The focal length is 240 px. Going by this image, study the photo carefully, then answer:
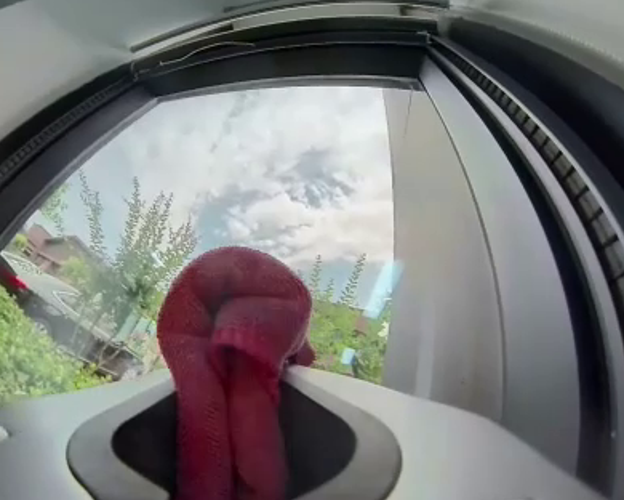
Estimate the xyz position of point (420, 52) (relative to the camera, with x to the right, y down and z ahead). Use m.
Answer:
(0.205, -0.332, 0.354)

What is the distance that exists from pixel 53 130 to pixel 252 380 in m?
0.570

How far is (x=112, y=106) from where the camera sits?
0.385 m

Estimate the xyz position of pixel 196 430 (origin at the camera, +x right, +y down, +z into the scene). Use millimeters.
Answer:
(-34, 60, 62)

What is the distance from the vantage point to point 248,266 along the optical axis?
0.283 feet

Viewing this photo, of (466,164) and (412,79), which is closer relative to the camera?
(466,164)

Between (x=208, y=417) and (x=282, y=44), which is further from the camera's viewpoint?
(x=282, y=44)

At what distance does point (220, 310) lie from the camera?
0.078 metres

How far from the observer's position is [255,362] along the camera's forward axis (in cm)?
7.1

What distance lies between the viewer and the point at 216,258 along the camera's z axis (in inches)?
3.31

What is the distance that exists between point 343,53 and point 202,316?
50.2 centimetres

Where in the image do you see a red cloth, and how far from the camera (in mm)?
(231, 395), 70 mm

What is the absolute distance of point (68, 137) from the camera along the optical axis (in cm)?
29.8

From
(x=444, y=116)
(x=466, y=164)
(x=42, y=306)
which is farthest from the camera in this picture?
(x=42, y=306)

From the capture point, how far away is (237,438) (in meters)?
0.067

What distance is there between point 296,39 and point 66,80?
0.493 m

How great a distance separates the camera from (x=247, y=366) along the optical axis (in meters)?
0.071

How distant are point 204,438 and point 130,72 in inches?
29.51
